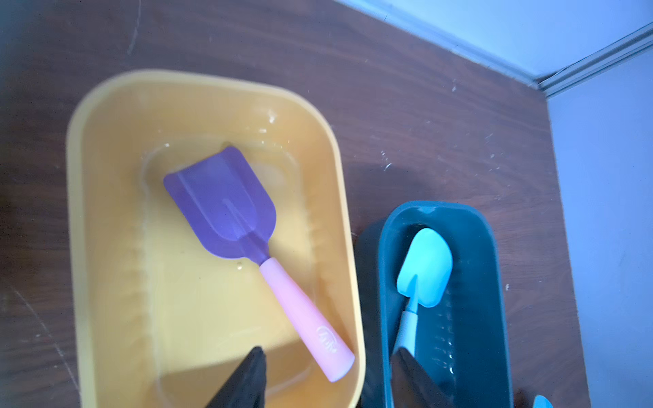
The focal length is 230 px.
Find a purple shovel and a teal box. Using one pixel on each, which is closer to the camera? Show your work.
Purple shovel: pixel (226, 208), depth ≈ 18.7 cm
Teal box: pixel (495, 264), depth ≈ 26.0 cm
Compare the depths: 18.7 < 26.0
Closer to the camera: purple shovel
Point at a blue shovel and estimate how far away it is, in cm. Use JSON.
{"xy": [428, 269], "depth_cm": 28.2}
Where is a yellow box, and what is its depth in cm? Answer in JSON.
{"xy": [72, 211], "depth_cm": 12.0}
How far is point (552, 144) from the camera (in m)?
0.519
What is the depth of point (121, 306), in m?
0.155
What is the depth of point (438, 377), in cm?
28.4
